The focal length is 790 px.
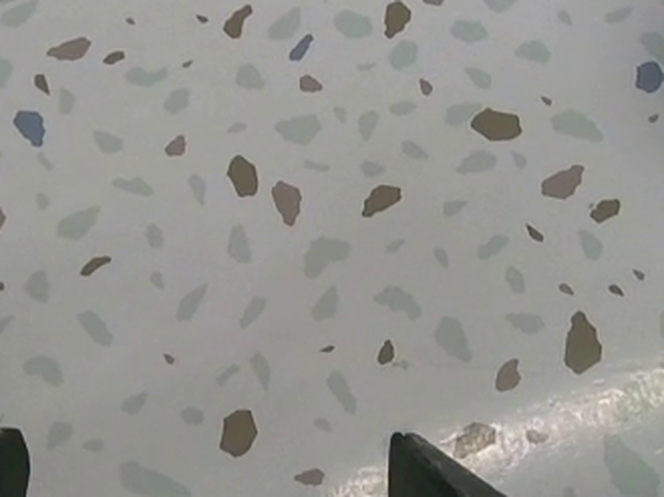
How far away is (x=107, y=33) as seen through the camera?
376 mm

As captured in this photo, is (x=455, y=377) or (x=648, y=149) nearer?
(x=455, y=377)

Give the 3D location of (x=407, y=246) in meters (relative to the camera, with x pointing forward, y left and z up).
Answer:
(0.335, -0.031, 0.000)

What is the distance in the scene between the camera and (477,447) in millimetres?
304

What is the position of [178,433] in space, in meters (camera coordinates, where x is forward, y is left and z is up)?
(0.303, 0.061, -0.074)

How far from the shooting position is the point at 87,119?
357 millimetres

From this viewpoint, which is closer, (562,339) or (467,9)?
(562,339)

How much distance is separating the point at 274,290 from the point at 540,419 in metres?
0.117

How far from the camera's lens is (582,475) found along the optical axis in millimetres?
301

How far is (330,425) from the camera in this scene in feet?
1.004

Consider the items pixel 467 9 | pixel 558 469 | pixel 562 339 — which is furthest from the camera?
pixel 467 9

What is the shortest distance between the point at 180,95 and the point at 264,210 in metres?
0.071

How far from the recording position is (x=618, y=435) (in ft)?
1.006

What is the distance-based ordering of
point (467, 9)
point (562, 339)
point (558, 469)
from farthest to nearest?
1. point (467, 9)
2. point (562, 339)
3. point (558, 469)

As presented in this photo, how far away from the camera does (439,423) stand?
30.7 centimetres

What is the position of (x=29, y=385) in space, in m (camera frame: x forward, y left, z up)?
(0.310, 0.125, -0.056)

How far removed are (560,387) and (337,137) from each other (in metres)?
0.141

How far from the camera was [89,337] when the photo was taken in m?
0.318

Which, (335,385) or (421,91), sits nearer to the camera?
(335,385)

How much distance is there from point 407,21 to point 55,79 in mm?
166

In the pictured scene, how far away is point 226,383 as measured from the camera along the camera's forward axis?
1.022 ft

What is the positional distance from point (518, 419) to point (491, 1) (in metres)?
0.195
